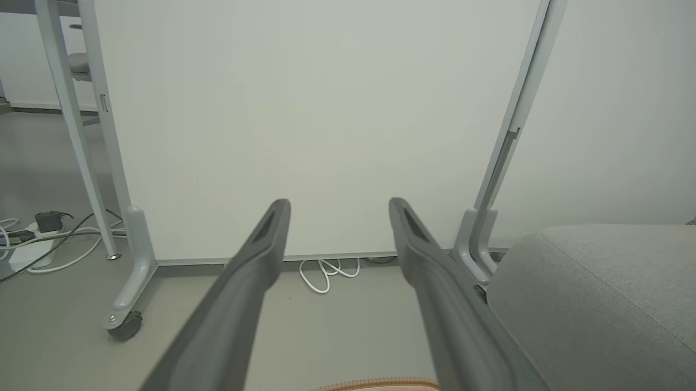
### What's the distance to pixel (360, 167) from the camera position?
722 millimeters

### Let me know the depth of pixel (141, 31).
511 millimeters

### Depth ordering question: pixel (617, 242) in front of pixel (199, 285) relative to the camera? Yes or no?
Yes

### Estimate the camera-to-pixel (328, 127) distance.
661 millimeters

